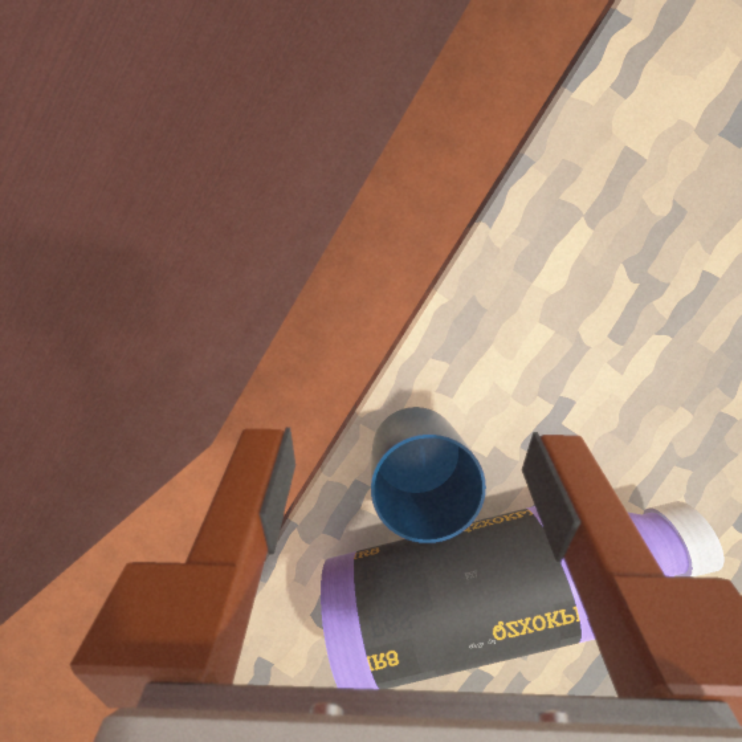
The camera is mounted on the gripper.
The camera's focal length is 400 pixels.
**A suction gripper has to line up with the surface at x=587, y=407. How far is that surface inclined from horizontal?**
0°

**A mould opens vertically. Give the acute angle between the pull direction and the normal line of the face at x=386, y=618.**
34°

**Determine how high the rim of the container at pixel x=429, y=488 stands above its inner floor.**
1.6 inches

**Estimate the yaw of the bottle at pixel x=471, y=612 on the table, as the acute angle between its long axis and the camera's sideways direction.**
15°

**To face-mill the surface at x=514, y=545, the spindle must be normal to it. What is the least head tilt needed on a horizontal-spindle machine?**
25°

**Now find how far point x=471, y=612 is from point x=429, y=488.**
2.2 inches

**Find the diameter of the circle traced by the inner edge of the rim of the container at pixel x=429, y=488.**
1.7 inches

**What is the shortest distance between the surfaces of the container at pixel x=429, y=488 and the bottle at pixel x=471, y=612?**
0.5 inches

